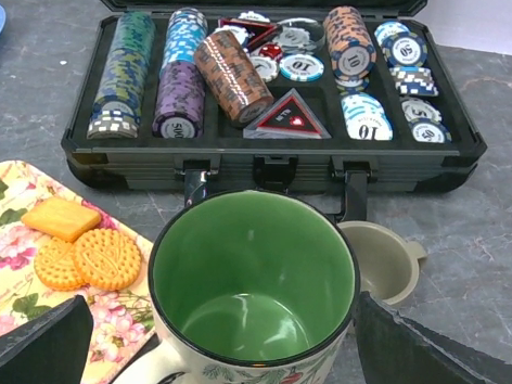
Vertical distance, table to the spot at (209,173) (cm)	4.4
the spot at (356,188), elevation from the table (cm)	3.9
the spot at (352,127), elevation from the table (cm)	4.7
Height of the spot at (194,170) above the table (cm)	4.5
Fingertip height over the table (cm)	16.2
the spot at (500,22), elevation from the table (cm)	2.4
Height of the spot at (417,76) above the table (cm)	5.7
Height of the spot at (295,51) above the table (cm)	5.5
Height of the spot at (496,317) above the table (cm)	0.0
